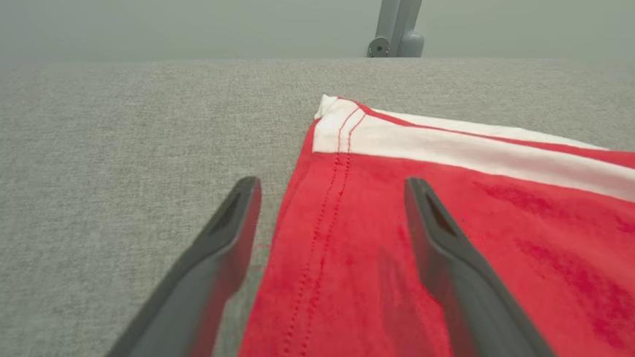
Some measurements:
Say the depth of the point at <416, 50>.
around 567 mm
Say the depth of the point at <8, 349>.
around 103 mm
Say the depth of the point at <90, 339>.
around 108 mm
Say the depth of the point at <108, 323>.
around 111 mm
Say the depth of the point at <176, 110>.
around 183 mm
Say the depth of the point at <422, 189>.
around 103 mm
